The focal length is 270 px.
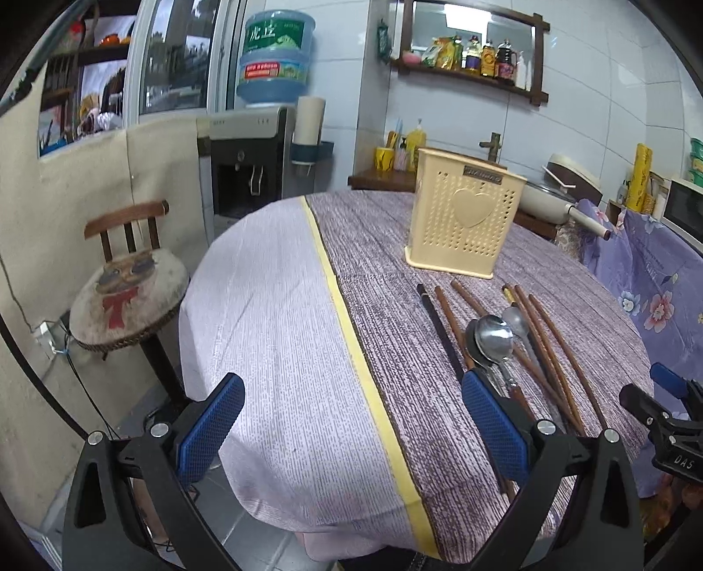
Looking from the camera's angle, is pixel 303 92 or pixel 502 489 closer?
pixel 502 489

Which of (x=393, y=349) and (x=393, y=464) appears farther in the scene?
(x=393, y=349)

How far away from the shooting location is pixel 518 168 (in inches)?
40.56

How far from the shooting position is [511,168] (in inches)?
41.18

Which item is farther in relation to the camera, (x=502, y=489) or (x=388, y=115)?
(x=388, y=115)

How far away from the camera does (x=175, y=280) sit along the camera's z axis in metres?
0.469

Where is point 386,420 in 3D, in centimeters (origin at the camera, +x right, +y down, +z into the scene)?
(2.3, 8.6, 17.0)

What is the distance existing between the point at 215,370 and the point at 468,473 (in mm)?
199

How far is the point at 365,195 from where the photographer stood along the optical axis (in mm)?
651

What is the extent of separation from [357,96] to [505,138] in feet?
2.421

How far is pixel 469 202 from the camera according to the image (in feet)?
0.973

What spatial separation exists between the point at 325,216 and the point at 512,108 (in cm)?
117.6

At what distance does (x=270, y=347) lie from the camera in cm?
21.6

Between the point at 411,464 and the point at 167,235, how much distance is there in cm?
97.4

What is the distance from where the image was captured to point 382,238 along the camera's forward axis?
42.8 centimetres

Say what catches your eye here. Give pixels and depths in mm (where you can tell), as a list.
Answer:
- black chopstick (440, 330): 251 mm
- water dispenser (251, 163)
- wooden chair (128, 281): 434 mm
- cream perforated utensil holder (466, 220): 311 mm

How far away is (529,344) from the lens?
243 millimetres

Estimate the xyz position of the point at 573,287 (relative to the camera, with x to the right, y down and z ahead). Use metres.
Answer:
(0.407, -0.014, 0.373)
